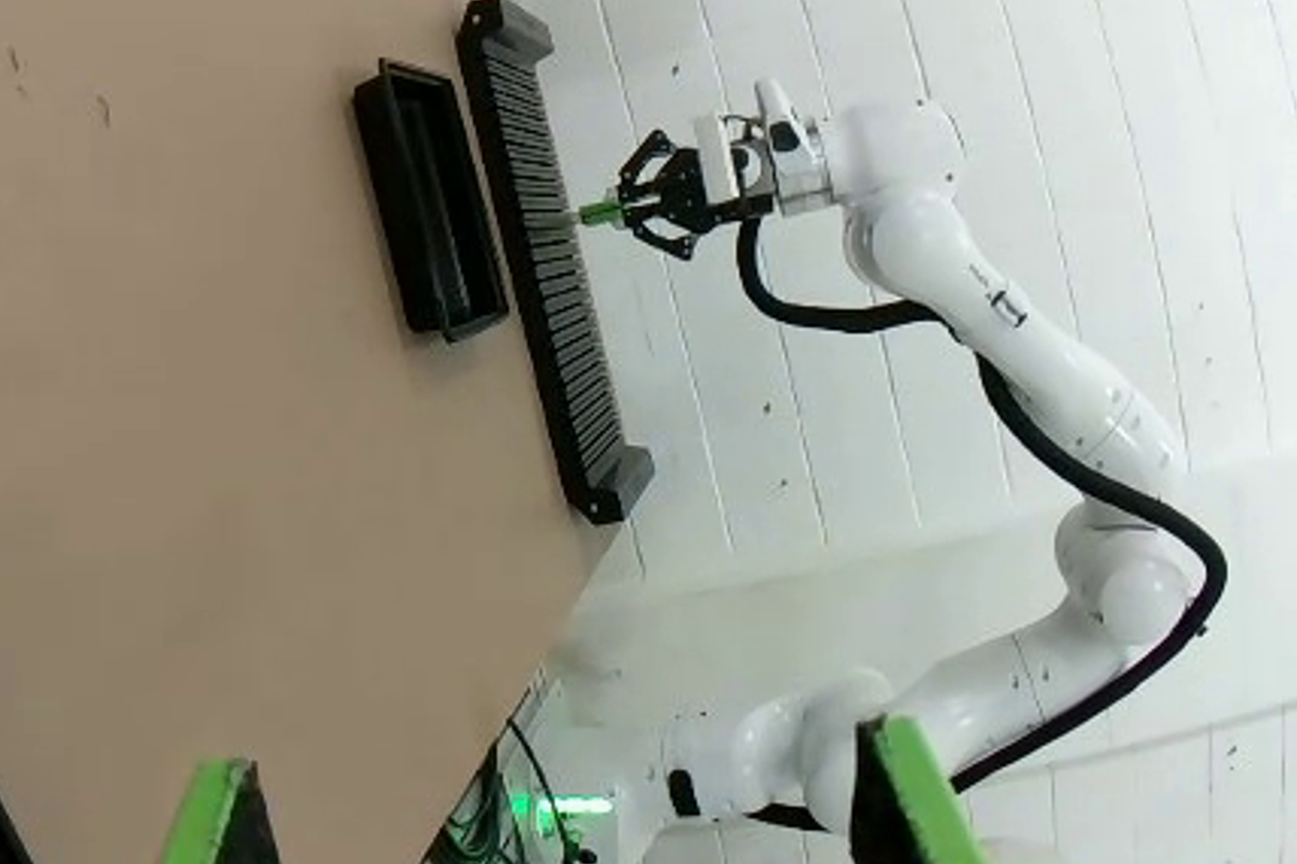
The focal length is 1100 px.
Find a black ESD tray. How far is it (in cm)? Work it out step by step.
Pixel: (425, 216)
Edge pixels: (397, 65), (463, 335)
Size in the image = sqrt((463 - 397)^2 + (335 - 65)^2) = 278 px
Real size ≈ 19.0 cm
Depth = focal length * real size / size in the image = 1100 * 19.0 / 278 = 75.2 cm
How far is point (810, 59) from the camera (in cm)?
201.6
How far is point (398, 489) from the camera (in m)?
0.635
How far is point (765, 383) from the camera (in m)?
2.089
